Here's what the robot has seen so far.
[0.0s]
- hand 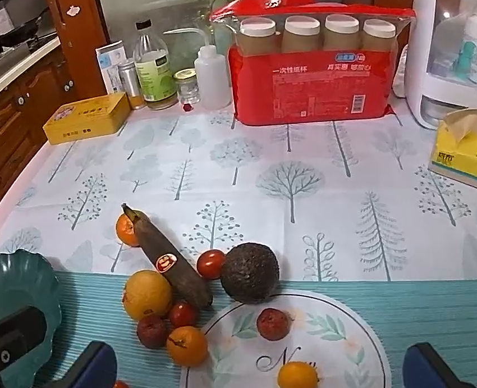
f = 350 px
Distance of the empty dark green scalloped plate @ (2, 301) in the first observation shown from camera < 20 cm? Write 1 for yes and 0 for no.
0
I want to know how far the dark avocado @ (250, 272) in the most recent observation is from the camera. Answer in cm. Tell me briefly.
That's 32.0 cm.
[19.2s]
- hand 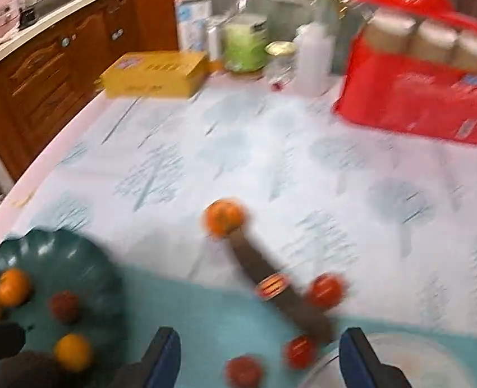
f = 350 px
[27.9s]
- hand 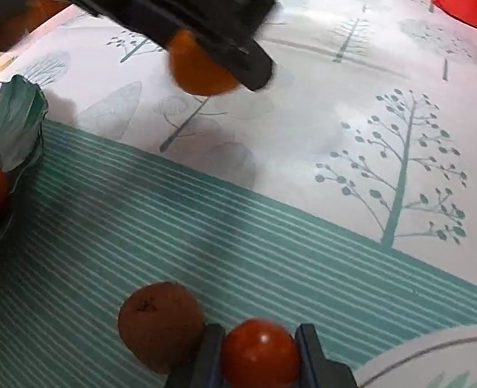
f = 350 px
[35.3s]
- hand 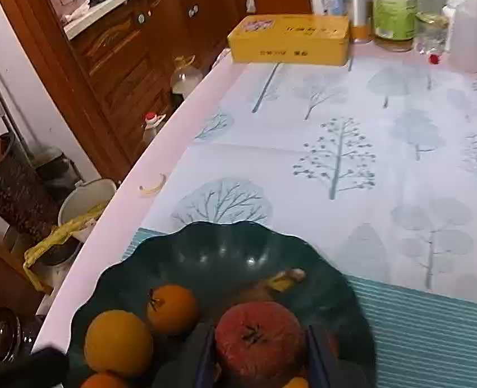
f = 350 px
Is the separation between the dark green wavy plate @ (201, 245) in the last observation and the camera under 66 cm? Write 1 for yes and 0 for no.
1
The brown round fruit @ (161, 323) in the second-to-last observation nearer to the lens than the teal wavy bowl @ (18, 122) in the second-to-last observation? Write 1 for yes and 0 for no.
1
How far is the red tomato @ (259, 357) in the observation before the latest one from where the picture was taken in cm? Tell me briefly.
About 9.7 cm.
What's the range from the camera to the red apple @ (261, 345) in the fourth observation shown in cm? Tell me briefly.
Somewhere near 10.1 cm.
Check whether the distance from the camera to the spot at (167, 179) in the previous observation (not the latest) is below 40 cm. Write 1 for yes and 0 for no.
1
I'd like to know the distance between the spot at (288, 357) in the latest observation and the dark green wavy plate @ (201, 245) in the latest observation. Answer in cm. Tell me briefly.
19.2 cm or so.
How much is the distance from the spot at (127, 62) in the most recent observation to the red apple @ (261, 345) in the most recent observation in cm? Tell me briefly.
That's roughly 142.8 cm.
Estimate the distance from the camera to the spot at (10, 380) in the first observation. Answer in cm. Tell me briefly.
I'd estimate 28.4 cm.
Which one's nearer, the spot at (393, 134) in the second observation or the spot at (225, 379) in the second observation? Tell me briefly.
I'd say the spot at (225, 379) in the second observation.
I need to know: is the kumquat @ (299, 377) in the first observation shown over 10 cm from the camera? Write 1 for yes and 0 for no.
1
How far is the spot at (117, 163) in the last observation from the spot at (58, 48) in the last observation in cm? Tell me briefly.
I get 51.7 cm.
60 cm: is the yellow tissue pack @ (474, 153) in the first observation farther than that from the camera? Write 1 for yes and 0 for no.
0
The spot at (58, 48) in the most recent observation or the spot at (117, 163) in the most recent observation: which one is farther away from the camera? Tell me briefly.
the spot at (117, 163) in the most recent observation
